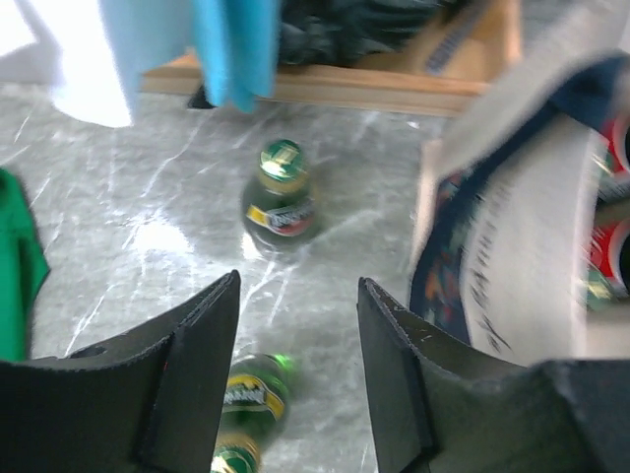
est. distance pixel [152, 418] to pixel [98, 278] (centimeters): 35
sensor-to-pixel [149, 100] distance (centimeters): 40
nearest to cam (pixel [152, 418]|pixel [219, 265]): pixel [152, 418]
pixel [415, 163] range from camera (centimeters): 42
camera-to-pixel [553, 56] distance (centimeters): 22
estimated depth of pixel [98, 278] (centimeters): 37
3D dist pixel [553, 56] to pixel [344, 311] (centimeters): 27
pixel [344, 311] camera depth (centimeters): 39
